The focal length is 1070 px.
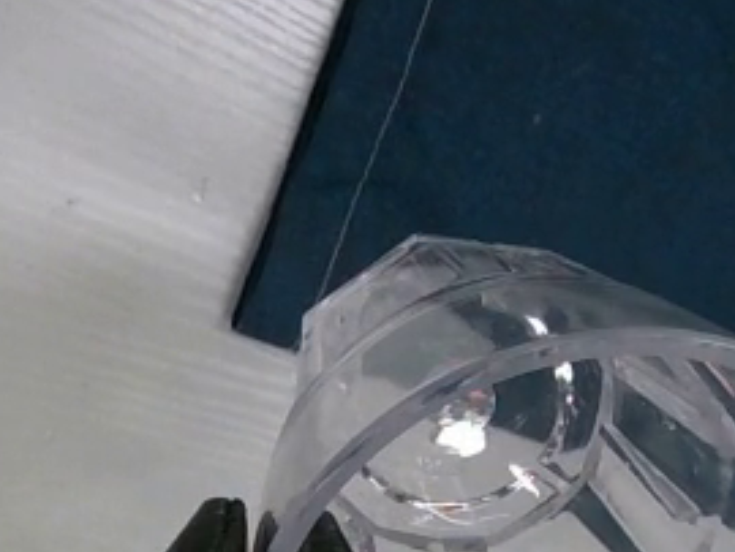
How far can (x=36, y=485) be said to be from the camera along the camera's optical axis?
27.4 cm

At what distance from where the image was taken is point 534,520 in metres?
0.18

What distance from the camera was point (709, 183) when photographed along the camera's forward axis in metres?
0.34

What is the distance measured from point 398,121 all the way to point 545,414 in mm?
129

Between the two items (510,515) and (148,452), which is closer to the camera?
(510,515)

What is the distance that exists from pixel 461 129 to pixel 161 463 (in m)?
0.12

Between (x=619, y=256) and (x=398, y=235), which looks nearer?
(x=398, y=235)

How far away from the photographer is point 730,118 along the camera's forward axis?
1.115 ft

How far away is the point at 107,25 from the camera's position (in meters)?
0.26

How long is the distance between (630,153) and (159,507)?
0.567ft

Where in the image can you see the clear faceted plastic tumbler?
[608,518]

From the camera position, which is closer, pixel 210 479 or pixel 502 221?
pixel 210 479

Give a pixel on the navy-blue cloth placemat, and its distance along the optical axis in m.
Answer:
(635, 99), 0.325 m

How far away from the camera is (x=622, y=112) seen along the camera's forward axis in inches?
12.76

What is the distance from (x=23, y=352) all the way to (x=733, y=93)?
22.4cm

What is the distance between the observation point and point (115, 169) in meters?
0.27

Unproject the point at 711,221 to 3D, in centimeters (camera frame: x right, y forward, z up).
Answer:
(10.8, 34.4, 1.6)

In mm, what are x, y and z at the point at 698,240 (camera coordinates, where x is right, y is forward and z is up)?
(104, 344, 10)

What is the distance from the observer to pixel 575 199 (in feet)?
1.06
